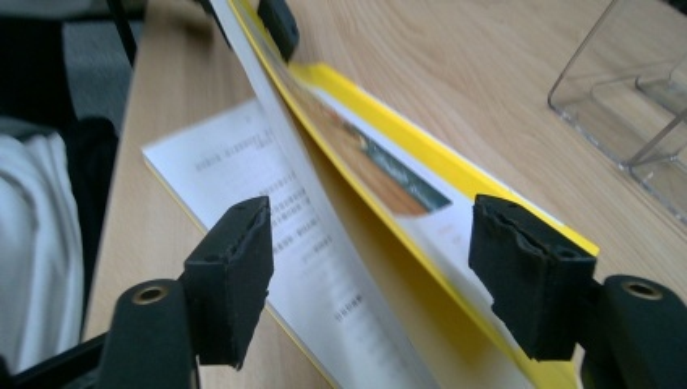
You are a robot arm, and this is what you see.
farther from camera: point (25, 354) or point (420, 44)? point (420, 44)
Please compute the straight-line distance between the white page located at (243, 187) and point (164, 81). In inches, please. 5.0
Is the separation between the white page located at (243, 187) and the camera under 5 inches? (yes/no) no
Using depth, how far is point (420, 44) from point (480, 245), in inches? 11.1
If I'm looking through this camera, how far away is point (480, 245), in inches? 3.8
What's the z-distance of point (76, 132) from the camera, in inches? 12.5
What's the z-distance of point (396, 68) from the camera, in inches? 11.9
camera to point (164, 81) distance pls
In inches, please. 10.6
